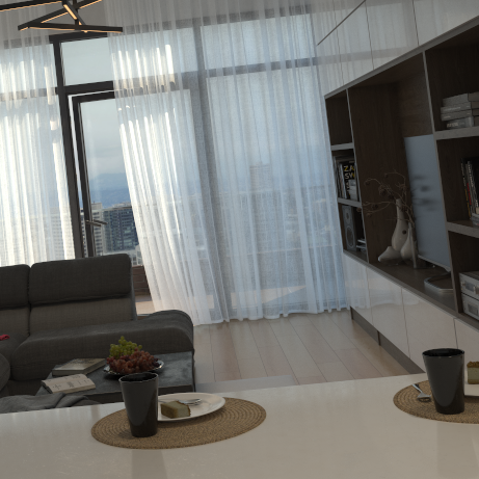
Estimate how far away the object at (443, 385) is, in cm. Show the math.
Endpoints: (442, 347), (445, 414)
Real size: about 10.7 cm
Apparent size = sqrt((445 - 442)^2 + (414 - 347)^2) = 67 px
Focal length: about 920 px
Depth = focal length * real size / apparent size = 920 * 10.7 / 67 = 146.9 cm
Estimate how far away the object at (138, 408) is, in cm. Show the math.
Endpoints: (137, 372), (149, 436)
Real size: about 10.8 cm
Apparent size = sqrt((149 - 137)^2 + (436 - 372)^2) = 65 px
Depth = focal length * real size / apparent size = 920 * 10.8 / 65 = 152.9 cm
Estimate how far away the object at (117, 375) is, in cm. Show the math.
Endpoints: (104, 371), (164, 364)
Real size: about 28.9 cm
Apparent size = sqrt((164 - 104)^2 + (371 - 364)^2) = 60 px
Depth = focal length * real size / apparent size = 920 * 28.9 / 60 = 443.1 cm
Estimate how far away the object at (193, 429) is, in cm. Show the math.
Endpoints: (92, 435), (265, 415)
Real size: about 30.2 cm
Apparent size = sqrt((265 - 92)^2 + (435 - 415)^2) = 174 px
Depth = focal length * real size / apparent size = 920 * 30.2 / 174 = 159.7 cm
